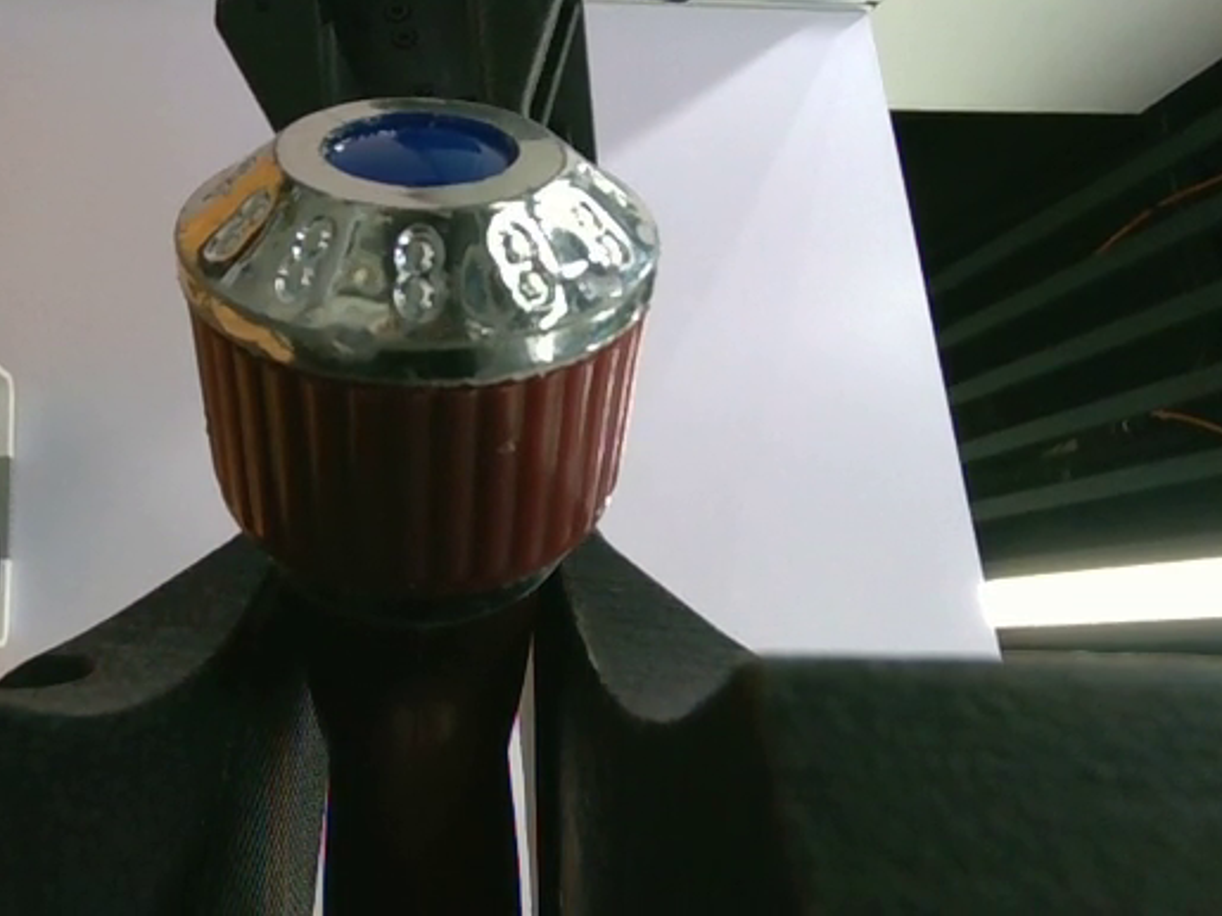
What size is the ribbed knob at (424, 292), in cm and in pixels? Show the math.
Real size ≈ 4.4 cm
Edges: (397, 102), (467, 593)
Size in pixels = √((467 − 397)² + (593 − 102)²) = 496 px
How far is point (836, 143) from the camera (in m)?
1.04
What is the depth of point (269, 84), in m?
0.20
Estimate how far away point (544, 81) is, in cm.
21.3
